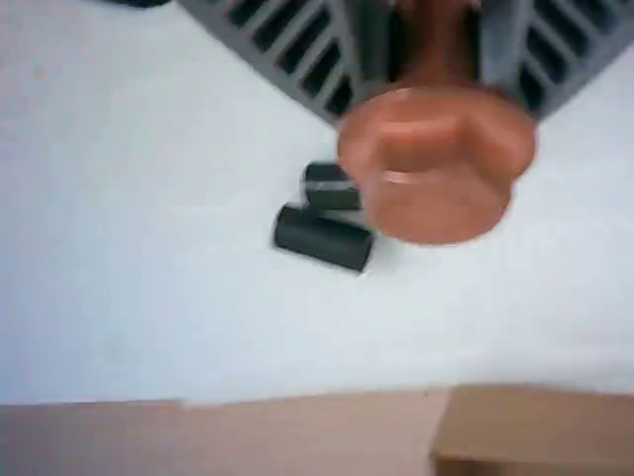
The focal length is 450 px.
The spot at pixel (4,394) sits 240 millimetres from the camera.
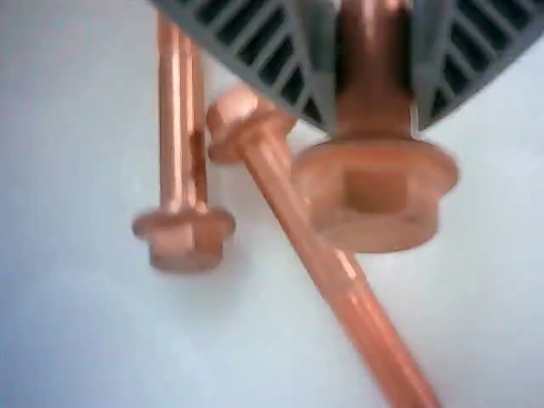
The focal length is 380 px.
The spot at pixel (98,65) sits 162 millimetres from the camera.
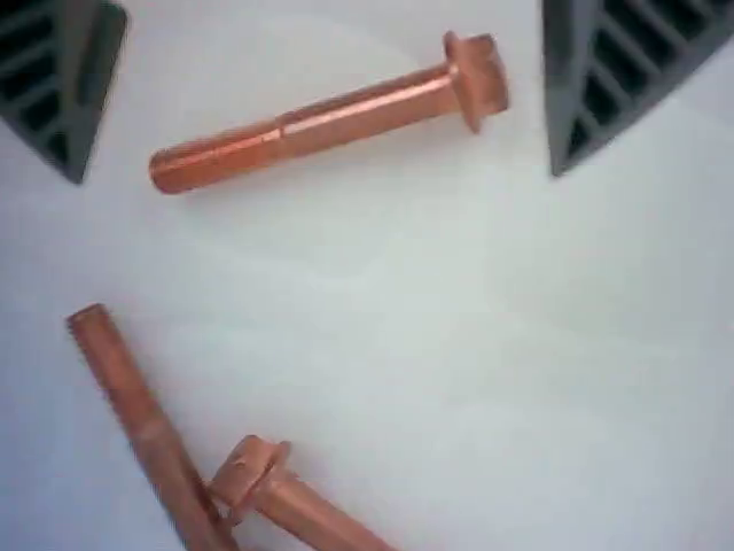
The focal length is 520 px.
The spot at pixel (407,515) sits 220 millimetres from the camera.
